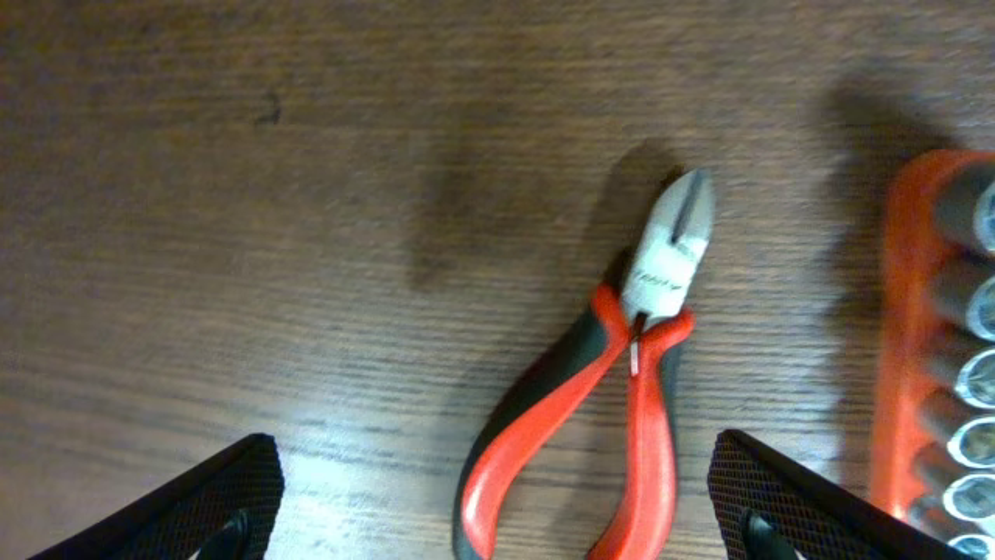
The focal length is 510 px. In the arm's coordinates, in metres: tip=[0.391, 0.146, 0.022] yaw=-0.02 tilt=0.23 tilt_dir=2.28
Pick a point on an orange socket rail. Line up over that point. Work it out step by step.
Orange socket rail: pixel (918, 249)
Spot straight below the gripper: (509, 399)
Offset right in the picture ≈ 0.078 m
Offset up in the picture ≈ 0.039 m
Picture right, in the arm's axes = (cos(yaw), sin(yaw)) = (cos(-0.02), sin(-0.02)) = (1.000, -0.020)
Picture up, in the arm's axes = (-sin(yaw), cos(yaw)) = (0.020, 1.000)
Move = offset right × picture right + offset up × picture up = 0.078 × (1.000, -0.020) + 0.039 × (0.020, 1.000) = (0.079, 0.037) m
Goal = tip + move = (0.391, 0.146) + (0.079, 0.037) = (0.470, 0.183) m
Length of the move = √(0.079² + 0.037²) = 0.087 m
Lined up already (within 0.02 m)? 0.087 ≥ 0.02, so no
